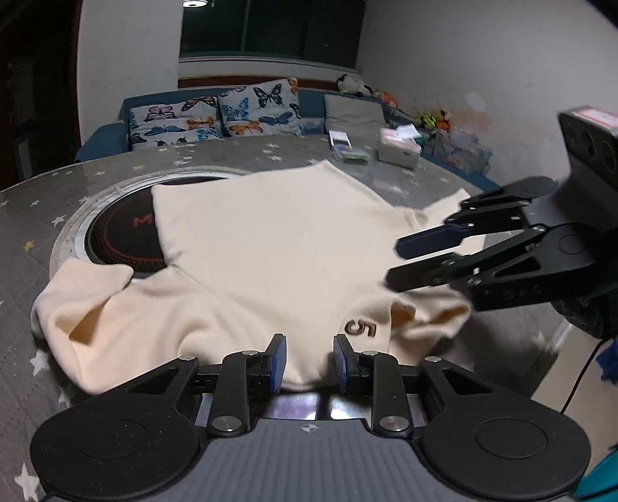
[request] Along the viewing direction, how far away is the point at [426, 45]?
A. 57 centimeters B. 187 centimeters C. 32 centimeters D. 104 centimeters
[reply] B
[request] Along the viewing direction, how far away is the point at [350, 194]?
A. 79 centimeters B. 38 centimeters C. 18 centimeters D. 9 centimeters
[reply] B
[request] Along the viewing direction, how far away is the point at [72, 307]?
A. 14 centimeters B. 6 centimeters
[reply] A
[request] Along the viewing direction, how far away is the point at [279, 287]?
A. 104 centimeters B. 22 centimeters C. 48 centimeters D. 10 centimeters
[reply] B
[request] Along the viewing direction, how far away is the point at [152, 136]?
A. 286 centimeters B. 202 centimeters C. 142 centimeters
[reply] C
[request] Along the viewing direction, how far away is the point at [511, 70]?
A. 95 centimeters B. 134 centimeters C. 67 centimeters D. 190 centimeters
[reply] B
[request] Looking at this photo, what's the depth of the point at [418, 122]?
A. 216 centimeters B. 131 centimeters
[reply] A
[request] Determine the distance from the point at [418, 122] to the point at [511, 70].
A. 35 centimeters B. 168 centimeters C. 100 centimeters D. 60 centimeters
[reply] C
